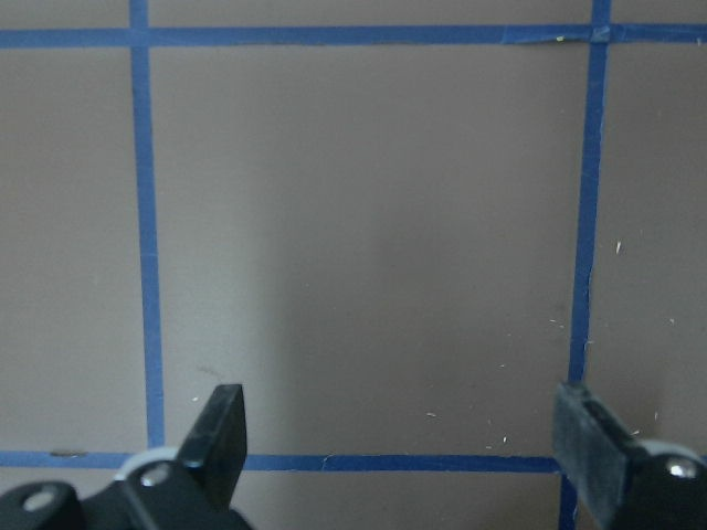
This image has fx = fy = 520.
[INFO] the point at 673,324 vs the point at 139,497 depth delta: 19.5 centimetres
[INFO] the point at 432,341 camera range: 29.1 centimetres
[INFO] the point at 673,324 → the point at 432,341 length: 13.4 centimetres
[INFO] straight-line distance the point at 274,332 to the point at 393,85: 15.1 centimetres
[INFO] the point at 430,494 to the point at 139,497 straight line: 24.2 centimetres
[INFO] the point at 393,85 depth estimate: 27.6 centimetres
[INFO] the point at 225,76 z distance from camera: 27.7 centimetres
